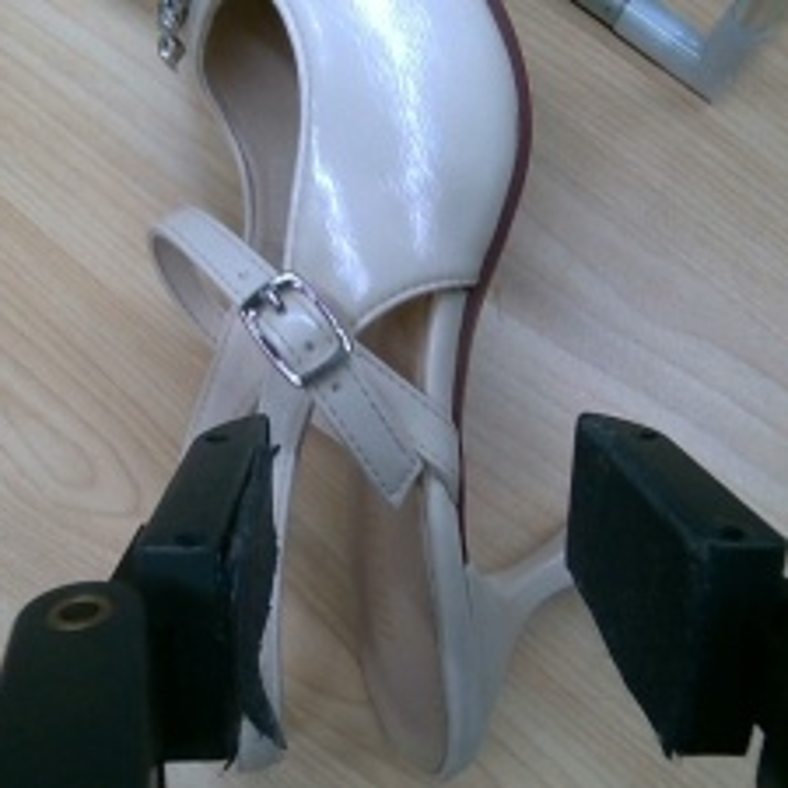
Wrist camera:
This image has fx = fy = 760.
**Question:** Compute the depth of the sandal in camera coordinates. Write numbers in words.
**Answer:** fourteen centimetres

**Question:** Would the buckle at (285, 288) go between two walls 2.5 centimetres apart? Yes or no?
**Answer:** yes

